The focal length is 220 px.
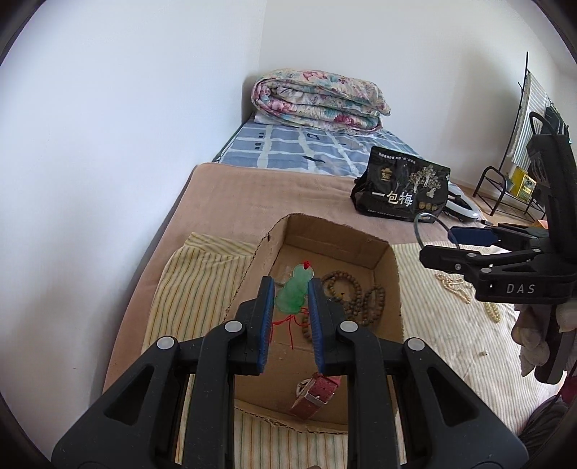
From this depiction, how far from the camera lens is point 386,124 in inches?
59.05

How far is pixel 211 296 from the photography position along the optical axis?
0.266m

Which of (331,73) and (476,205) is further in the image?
(331,73)

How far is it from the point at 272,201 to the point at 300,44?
1.364m

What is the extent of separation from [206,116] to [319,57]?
3.844 ft

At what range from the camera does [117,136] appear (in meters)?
0.205

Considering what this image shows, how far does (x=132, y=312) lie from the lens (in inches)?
8.73

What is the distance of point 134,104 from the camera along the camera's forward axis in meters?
0.221

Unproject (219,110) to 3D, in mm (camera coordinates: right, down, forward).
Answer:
(-233, -388, 637)

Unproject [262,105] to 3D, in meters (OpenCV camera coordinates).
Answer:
(-0.132, -0.602, 0.970)

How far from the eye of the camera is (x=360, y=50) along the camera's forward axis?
1141 millimetres

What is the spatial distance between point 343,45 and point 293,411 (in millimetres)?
1770

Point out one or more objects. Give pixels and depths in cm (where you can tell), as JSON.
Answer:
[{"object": "pearl necklace", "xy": [458, 288]}, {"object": "red-strap watch", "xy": [316, 393], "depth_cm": 14.4}, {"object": "metal rack", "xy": [503, 191]}, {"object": "green jade pendant", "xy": [293, 292], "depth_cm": 12.0}, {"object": "open cardboard box", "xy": [393, 288], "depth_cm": 25.2}, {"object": "striped cloth", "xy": [195, 288], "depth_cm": 27.0}]

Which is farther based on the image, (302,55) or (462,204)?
(302,55)

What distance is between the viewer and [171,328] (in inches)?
8.66

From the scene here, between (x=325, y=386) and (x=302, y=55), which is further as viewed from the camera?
(x=302, y=55)

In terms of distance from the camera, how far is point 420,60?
3.693 feet

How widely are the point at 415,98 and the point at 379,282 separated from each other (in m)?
1.748
